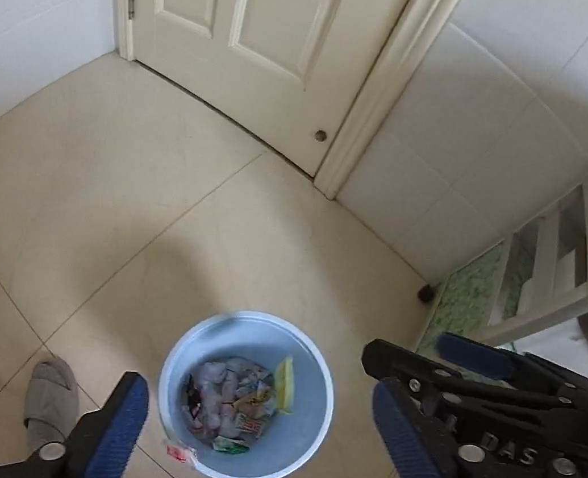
> How much farther away does pixel column 283, row 234 sit than pixel column 53, row 470?
0.873 m
> In this picture, how far from the camera is pixel column 367, row 456?
0.708 m
> Pixel column 27, row 33 — depth?
0.656 m
> Let me check the distance from pixel column 283, row 234 to pixel column 367, row 456.
0.603 m
> How far back from the lens is pixel column 165, row 159?
0.930 m
> Camera distance of pixel column 2, row 82?
0.696 m
> From this vantage point, how far off is pixel column 266, row 212?
0.944 m
